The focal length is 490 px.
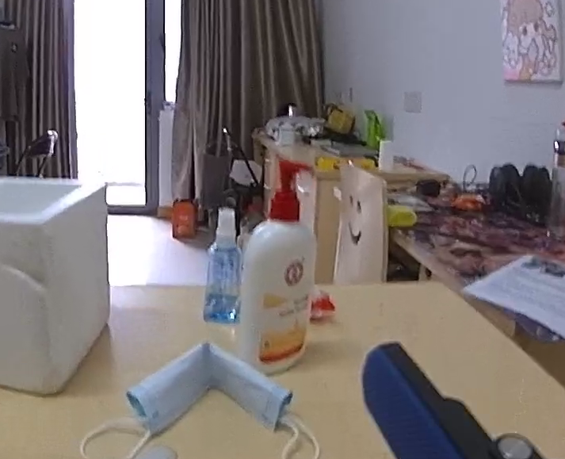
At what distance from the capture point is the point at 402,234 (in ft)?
3.237

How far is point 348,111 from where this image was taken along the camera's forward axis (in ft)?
10.189

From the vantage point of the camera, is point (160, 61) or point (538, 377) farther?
point (160, 61)

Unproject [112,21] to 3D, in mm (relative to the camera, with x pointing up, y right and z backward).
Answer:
(1698, -1322, -3514)

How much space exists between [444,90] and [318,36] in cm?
206.1

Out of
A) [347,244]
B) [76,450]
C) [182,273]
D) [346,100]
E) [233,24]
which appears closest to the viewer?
[76,450]

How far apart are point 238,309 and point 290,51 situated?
340.3cm

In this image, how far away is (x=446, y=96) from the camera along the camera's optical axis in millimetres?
1848

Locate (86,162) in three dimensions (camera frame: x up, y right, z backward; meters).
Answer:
(0.551, -1.604, -3.756)

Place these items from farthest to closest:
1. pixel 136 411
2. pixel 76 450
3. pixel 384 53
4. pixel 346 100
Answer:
pixel 346 100
pixel 384 53
pixel 136 411
pixel 76 450

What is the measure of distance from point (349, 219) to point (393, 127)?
134.7 centimetres

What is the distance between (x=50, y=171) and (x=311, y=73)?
7.084 ft

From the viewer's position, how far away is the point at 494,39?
1.465 meters

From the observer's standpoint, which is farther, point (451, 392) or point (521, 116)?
point (521, 116)

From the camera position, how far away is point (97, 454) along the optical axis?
31.2cm

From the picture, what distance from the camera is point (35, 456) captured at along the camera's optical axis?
0.966 ft

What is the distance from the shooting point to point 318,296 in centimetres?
58.0

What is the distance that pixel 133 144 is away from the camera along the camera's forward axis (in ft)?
12.465

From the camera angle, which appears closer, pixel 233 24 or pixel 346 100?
pixel 346 100

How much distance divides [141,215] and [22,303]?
3689mm

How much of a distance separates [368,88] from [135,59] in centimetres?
197.9

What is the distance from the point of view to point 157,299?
603 mm

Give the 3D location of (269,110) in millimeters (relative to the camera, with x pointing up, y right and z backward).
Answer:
(915, -81, -3706)
